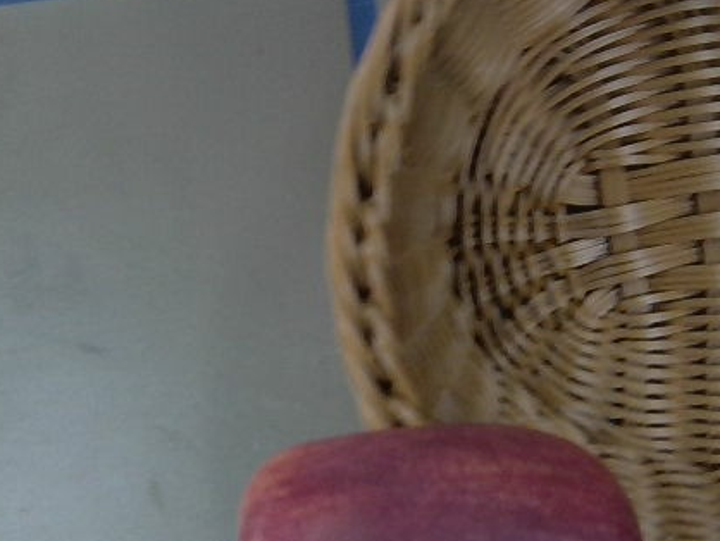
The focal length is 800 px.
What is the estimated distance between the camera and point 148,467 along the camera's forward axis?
11.51 inches

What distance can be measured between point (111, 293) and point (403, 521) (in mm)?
193

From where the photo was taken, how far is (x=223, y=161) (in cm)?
27.6

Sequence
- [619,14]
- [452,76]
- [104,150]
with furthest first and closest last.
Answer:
1. [104,150]
2. [619,14]
3. [452,76]

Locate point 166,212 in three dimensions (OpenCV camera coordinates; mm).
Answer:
(-67, -20, 279)

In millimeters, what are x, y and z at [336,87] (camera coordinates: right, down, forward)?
(-8, -62, 272)

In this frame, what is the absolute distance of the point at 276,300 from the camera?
11.12 inches

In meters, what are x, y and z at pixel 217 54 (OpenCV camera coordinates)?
(-0.048, -0.072, 0.271)

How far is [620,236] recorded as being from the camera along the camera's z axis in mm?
265

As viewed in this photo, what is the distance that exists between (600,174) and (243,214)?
12.0 cm

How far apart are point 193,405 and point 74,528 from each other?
6.6 cm

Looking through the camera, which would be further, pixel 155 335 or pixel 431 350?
pixel 155 335

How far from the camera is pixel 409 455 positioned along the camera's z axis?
5.11 inches

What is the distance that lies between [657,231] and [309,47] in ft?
0.429

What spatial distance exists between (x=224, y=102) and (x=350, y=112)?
81 millimetres

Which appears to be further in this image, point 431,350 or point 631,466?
point 631,466

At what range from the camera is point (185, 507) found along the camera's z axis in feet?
0.966

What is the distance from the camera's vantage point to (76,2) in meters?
0.270

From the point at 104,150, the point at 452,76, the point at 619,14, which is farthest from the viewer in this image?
the point at 104,150

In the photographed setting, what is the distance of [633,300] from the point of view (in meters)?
0.268

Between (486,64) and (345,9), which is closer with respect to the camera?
(486,64)

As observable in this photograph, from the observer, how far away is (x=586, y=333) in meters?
0.269

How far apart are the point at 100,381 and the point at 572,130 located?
18.5cm
